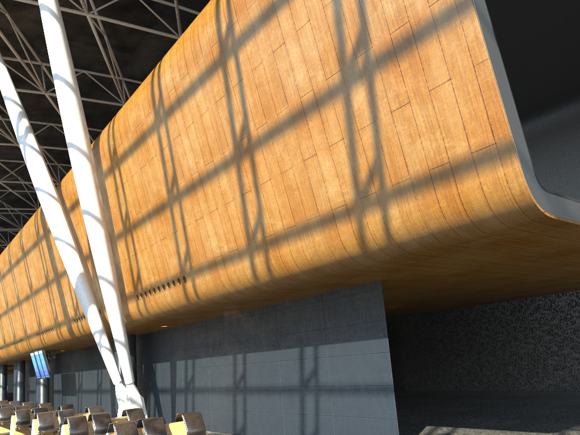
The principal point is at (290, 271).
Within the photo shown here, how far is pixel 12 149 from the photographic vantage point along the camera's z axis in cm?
3404

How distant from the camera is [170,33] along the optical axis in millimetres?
24210

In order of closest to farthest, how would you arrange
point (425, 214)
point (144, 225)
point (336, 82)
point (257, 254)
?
1. point (425, 214)
2. point (336, 82)
3. point (257, 254)
4. point (144, 225)

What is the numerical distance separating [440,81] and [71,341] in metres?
17.4

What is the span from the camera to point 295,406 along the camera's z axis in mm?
10816

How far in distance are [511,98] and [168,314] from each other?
9347mm

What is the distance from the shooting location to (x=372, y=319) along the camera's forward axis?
919 centimetres

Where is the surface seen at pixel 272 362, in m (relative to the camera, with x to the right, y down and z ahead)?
(-0.41, 2.09, 11.54)

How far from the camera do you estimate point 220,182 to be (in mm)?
9274

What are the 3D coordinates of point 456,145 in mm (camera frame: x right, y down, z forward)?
(1902, -1435, 5694)

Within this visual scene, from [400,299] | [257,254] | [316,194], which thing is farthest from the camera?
[400,299]

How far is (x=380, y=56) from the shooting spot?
6203 millimetres

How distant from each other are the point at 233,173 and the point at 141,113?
11.4ft

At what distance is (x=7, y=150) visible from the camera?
112 feet

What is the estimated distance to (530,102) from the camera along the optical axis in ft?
49.2

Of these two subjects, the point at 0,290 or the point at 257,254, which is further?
the point at 0,290

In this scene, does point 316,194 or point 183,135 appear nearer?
point 316,194

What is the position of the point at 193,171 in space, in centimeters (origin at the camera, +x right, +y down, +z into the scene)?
(-190, -198, 987)

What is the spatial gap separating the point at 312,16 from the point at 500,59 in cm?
273

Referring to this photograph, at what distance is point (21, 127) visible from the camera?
51.2 ft

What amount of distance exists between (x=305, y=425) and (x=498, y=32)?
955 cm

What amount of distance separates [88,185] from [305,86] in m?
7.70
